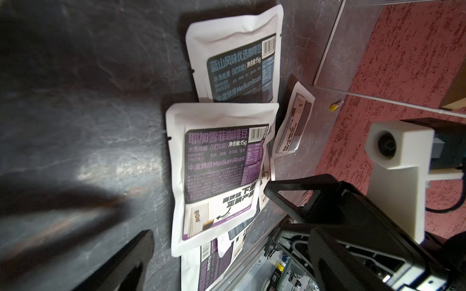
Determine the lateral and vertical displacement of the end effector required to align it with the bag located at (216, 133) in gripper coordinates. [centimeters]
It's 1.1 cm to the left and 4.1 cm up in the gripper's frame.
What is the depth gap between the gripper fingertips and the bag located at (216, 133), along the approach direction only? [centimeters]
Something like 4.6 cm.
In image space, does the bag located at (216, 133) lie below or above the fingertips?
The bag located at (216, 133) appears above the fingertips in the image.
